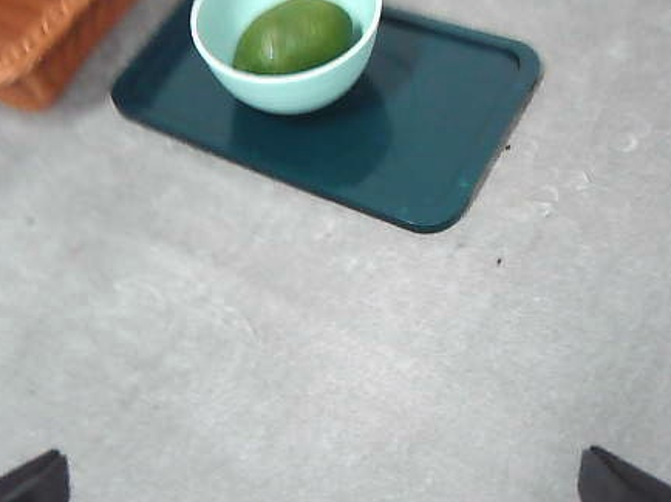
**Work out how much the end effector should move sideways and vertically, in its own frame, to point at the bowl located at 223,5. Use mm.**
It's 65 millimeters to the left and 89 millimeters up in the gripper's frame.

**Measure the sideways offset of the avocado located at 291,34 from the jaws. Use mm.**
About 20 millimeters to the left, I think.

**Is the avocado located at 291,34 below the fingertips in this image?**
No.

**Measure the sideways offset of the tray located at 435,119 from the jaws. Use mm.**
About 73 millimeters to the right, I think.

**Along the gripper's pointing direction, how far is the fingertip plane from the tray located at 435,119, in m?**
Approximately 0.362 meters.

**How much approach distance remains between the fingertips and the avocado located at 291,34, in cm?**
About 35.9 centimeters.

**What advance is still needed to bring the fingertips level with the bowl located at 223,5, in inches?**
15.3 inches along the approach axis.

